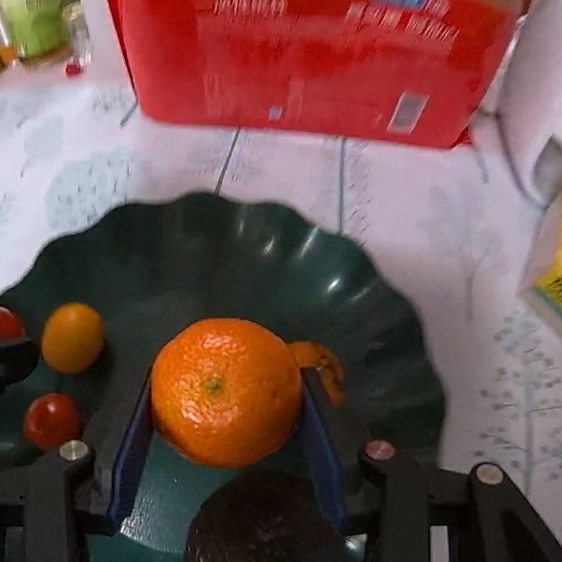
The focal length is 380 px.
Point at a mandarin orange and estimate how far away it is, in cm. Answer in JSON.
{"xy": [224, 390], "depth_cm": 9.8}
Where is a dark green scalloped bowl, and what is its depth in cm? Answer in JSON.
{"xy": [199, 247], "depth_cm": 21.8}
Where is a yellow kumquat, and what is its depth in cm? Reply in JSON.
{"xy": [72, 335], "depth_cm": 17.3}
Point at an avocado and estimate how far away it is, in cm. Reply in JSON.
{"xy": [261, 547], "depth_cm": 10.2}
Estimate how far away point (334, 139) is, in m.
0.284
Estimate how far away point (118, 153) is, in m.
0.282
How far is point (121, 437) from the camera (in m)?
0.084
